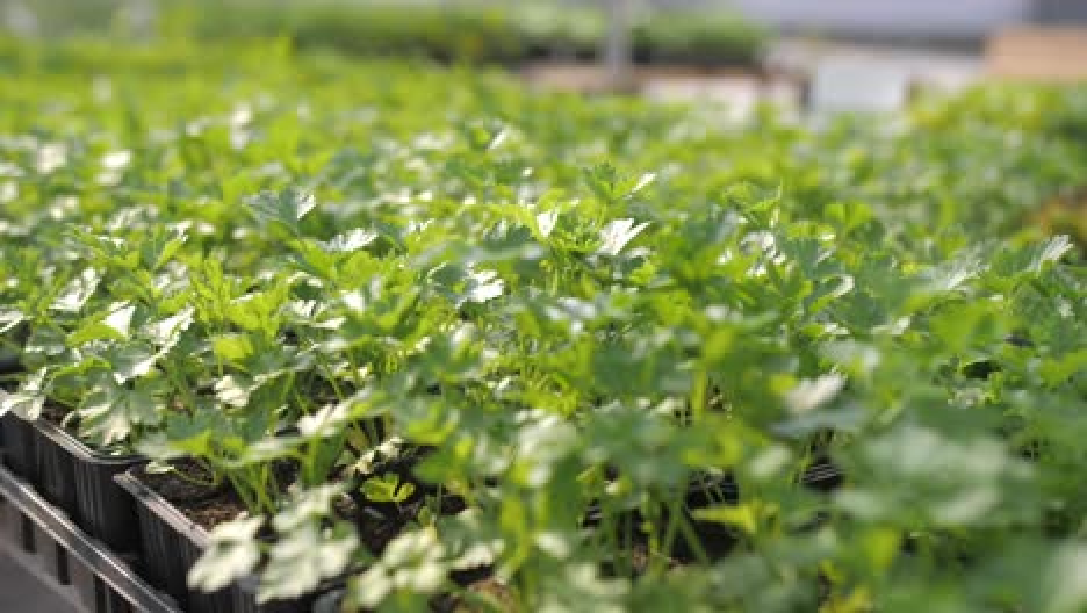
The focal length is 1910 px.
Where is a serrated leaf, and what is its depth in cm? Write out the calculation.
Pixel: (282, 207)
Endpoints: (249, 207), (314, 205)
Span in pixels = √((314 − 249)² + (207 − 205)²) = 65 px
True span ≈ 4.1 cm
Depth = focal length × true span ÷ span in pixels = 1910 × 4.1 ÷ 65 = 120.5 cm
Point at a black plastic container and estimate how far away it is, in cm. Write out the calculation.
Pixel: (87, 486)
Endpoints: (36, 423), (138, 549)
Span in pixels = √((138 − 36)² + (549 − 423)²) = 162 px
True span ≈ 9.9 cm
Depth = focal length × true span ÷ span in pixels = 1910 × 9.9 ÷ 162 = 116.7 cm
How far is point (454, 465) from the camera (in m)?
0.928
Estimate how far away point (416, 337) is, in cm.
100.8
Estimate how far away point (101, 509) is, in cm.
115.2
